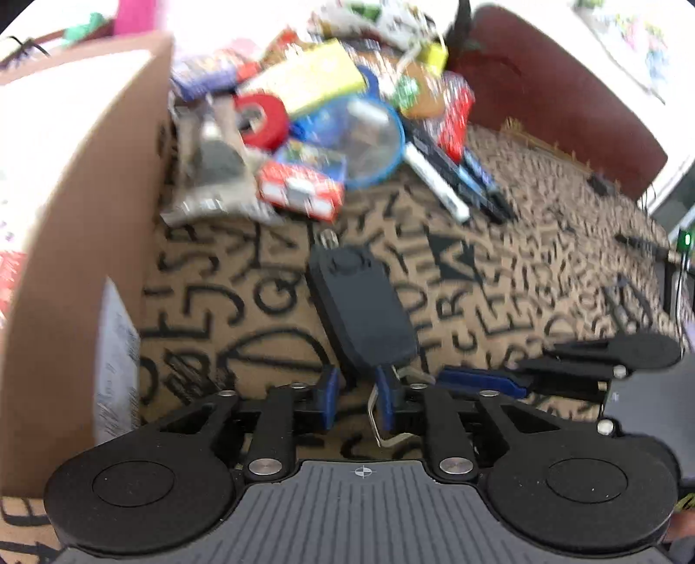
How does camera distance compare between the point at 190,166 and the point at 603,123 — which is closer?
the point at 190,166

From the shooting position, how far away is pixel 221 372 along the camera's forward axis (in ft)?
0.533

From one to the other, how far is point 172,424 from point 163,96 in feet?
0.721

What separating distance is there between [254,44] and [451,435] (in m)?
0.454

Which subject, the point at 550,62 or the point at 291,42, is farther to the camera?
the point at 550,62

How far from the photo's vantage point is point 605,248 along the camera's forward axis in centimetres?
43.5

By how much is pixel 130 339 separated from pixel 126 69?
0.146m

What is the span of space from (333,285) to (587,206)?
59.4cm

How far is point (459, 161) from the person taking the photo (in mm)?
369

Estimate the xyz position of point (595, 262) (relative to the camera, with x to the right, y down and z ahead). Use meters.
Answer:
(0.349, -0.048, 0.390)

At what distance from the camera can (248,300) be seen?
193mm

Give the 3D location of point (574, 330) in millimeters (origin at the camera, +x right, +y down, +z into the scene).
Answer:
(219, 37, 280)

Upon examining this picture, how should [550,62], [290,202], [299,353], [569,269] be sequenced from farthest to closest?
[550,62], [569,269], [290,202], [299,353]

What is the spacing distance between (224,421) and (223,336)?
0.355 ft

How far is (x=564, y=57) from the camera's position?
1.367 feet

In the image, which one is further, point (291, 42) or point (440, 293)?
point (291, 42)

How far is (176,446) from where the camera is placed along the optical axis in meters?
0.060

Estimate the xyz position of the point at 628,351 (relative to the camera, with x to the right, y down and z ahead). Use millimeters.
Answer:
(145, 31, 129)

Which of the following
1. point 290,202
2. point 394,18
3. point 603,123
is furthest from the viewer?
point 603,123

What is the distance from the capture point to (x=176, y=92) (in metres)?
0.230

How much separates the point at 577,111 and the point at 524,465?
799 mm

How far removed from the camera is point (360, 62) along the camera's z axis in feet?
0.976

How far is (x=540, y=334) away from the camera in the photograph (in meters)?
0.258
